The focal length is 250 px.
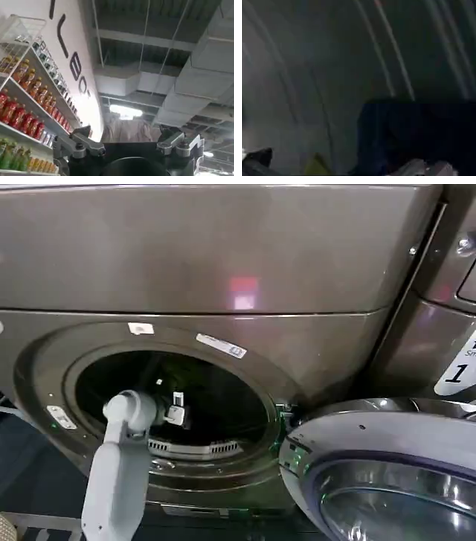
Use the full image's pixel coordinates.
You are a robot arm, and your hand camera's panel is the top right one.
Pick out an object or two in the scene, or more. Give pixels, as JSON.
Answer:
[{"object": "small lime yellow-green scrap", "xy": [315, 164]}, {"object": "ribbed metal drum wall", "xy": [321, 32]}]

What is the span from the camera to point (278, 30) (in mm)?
229

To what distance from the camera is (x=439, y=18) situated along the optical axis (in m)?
0.181

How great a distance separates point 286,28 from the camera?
0.739 ft

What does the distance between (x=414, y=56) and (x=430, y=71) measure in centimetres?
1.6

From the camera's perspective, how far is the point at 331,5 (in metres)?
0.201

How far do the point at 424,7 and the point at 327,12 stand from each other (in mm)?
75

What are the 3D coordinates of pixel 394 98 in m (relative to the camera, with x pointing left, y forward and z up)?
(-0.030, 0.225, -0.008)

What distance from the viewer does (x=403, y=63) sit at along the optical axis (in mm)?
209

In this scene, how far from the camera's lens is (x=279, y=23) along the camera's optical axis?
224 millimetres

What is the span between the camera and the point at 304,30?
0.221 m

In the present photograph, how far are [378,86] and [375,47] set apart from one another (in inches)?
1.38

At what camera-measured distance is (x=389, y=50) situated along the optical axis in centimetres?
20.7

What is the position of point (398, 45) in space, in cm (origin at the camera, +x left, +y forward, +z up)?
(-2.9, 20.3, 3.3)
